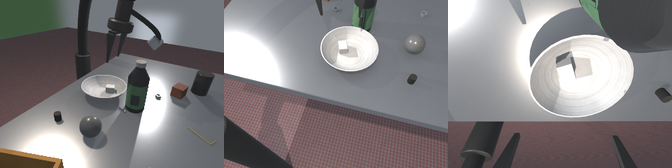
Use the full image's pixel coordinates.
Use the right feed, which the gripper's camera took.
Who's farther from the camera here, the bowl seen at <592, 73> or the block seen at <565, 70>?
the bowl
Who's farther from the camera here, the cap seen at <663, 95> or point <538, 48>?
the cap seen at <663, 95>
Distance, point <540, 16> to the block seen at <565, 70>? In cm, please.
8.2 centimetres
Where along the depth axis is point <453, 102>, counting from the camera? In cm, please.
27.2 centimetres
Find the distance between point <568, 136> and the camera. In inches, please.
81.4 inches
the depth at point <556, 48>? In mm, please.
182 millimetres
